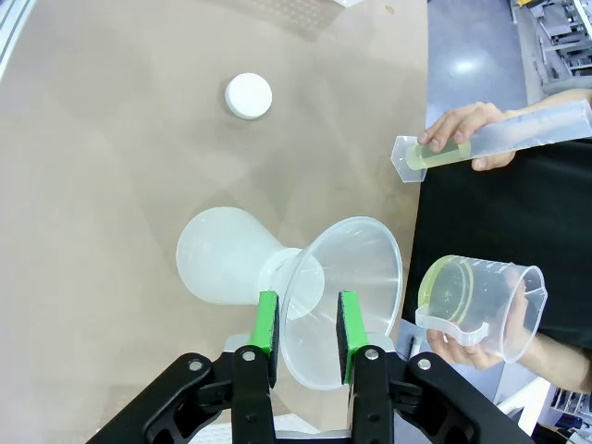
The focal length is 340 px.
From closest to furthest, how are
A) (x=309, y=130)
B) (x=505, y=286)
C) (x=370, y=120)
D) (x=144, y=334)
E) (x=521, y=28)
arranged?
(x=505, y=286)
(x=144, y=334)
(x=309, y=130)
(x=370, y=120)
(x=521, y=28)

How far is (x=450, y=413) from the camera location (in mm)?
80

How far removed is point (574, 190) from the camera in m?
0.348

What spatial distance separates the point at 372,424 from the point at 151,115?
1.112 feet

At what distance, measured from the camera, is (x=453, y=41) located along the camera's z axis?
202.3 cm

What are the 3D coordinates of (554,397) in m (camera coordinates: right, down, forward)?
(4.797, 3.187, 4.312)

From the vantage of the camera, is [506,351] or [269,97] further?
[269,97]

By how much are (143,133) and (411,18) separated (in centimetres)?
50.4

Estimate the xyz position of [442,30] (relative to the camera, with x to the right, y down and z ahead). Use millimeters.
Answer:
(1039, -1412, 1958)

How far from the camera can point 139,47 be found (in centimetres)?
30.0

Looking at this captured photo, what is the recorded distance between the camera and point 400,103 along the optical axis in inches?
19.31

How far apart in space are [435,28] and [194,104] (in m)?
2.283

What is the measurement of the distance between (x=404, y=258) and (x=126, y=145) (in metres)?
0.420

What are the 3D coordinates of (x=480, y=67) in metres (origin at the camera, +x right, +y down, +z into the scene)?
(1.470, -1.278, 2.206)

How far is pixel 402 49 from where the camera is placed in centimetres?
49.4

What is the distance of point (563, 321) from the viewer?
348 millimetres

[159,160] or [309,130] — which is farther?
[309,130]

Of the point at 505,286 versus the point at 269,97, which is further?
the point at 269,97

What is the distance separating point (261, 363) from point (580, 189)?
47.8 cm

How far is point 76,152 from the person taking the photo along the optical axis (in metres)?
0.277

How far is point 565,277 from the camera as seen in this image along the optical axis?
1.141 feet

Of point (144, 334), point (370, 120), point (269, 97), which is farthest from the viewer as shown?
point (370, 120)

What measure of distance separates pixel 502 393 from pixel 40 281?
3.954 m
